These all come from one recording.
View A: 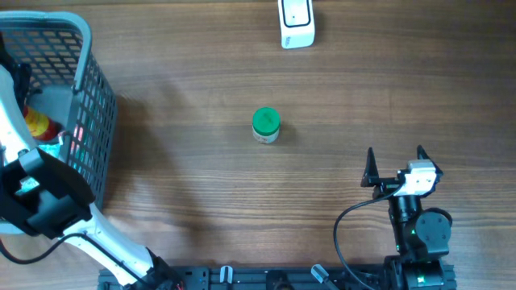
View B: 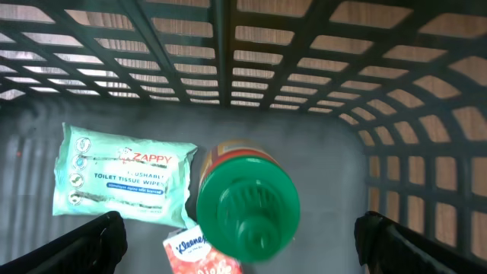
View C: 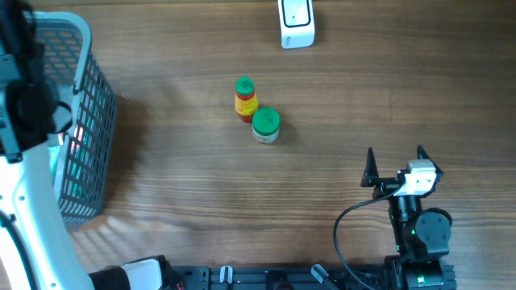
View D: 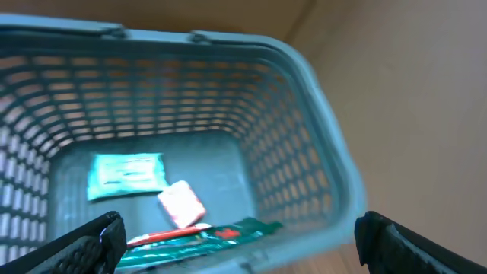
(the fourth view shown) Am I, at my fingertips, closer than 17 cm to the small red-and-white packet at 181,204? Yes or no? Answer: No.
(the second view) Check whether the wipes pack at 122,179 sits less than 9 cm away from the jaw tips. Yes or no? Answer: No.
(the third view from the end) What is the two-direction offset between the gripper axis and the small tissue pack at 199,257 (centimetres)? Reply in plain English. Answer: Move 3.8 cm left and 11.7 cm down to align with the small tissue pack at 199,257.
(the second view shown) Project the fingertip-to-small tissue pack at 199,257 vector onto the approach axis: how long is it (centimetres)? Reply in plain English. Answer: Around 7.6 cm forward.
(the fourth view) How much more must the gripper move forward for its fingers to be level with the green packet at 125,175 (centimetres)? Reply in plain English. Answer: 28.6 cm ahead.
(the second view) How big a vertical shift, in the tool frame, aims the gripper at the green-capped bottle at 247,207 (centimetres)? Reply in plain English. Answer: I'd say 1.5 cm up.
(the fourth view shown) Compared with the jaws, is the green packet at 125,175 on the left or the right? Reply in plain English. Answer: I'd say left.
